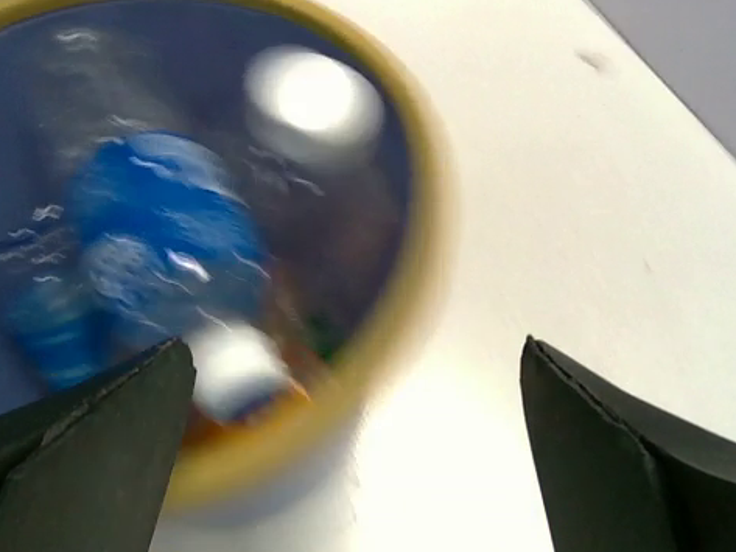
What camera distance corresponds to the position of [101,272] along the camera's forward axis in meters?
0.226

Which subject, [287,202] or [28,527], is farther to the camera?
[287,202]

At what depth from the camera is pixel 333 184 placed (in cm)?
26.6

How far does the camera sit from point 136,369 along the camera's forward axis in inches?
4.71

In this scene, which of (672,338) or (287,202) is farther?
(672,338)

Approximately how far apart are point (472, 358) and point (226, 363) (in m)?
0.318

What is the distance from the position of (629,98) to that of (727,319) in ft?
0.855

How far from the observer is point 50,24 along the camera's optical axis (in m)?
0.294

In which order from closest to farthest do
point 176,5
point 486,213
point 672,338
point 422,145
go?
point 422,145 → point 176,5 → point 672,338 → point 486,213

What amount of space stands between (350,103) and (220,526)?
0.326 metres

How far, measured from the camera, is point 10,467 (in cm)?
7.7

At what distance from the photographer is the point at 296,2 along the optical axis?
293 mm

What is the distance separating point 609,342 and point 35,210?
1.418 feet

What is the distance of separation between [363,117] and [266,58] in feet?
0.325

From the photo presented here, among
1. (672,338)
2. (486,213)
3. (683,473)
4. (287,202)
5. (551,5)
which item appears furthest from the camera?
(551,5)

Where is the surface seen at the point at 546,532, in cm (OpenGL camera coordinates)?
(13.0, -18.7, -43.5)

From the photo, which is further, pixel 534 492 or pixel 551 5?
pixel 551 5

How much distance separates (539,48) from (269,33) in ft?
1.514

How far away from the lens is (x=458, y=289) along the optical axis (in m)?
0.528

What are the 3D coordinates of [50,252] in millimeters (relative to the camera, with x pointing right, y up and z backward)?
(-169, 12, -326)

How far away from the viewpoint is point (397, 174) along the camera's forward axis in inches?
10.63

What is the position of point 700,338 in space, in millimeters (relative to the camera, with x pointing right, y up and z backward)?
(286, -53, -513)

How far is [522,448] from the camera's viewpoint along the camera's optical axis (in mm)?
464
